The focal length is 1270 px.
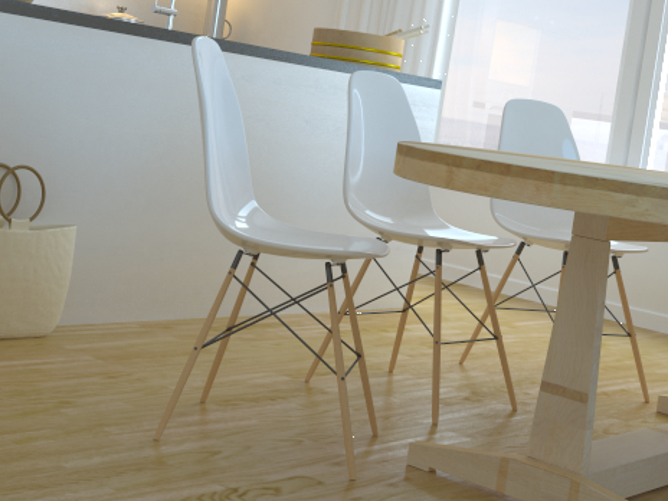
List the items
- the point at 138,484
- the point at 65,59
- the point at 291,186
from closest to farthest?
the point at 138,484
the point at 65,59
the point at 291,186

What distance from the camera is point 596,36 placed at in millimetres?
6032

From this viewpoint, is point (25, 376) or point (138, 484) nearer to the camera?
point (138, 484)

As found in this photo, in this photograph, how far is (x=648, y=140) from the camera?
5.87 m

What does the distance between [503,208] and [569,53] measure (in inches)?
84.9

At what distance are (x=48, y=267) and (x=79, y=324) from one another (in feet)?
1.21

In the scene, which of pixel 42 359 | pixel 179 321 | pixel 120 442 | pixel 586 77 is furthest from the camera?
pixel 586 77

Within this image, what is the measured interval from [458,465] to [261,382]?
84cm

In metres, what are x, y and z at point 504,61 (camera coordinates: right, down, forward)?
(0.85, -0.95, 6.34)

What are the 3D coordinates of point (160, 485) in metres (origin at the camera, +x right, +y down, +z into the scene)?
(-0.34, 0.46, 2.53)

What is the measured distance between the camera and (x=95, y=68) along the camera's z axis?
12.5 ft

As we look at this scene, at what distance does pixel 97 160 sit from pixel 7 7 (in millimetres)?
579

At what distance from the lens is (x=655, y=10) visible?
5817 mm

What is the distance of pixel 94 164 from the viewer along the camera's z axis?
12.7 feet

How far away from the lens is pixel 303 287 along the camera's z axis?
15.7ft

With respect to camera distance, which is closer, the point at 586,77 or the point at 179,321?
the point at 179,321

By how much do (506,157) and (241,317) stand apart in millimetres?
1961

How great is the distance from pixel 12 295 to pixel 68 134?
535mm

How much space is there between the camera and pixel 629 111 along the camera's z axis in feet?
19.4

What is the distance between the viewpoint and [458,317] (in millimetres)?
5278

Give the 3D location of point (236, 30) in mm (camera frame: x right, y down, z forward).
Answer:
(-567, -1281, 7345)

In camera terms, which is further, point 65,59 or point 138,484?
point 65,59

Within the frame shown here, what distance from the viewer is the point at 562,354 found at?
2.76 meters
